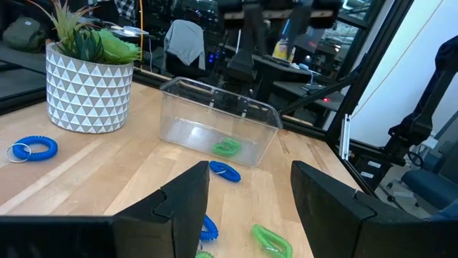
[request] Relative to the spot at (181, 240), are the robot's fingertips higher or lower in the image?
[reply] higher
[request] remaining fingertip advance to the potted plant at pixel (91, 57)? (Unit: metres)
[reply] 0.280 metres
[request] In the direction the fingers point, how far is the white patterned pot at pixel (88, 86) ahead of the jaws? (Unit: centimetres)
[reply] 27.1 centimetres
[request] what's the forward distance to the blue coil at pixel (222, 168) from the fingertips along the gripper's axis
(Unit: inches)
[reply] 10.8 inches
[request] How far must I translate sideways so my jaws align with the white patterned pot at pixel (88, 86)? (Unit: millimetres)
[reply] left: 238 millimetres
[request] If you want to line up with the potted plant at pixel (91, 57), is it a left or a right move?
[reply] left
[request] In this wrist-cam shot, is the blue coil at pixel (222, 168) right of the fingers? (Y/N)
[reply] N
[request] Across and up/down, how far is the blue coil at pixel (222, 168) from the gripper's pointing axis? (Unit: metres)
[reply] left: 0.027 metres, then down: 0.150 metres
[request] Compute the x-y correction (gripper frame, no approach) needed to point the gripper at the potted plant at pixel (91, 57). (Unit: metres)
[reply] left: 0.230 metres, then up: 0.042 metres
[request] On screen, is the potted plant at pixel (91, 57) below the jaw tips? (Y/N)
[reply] N
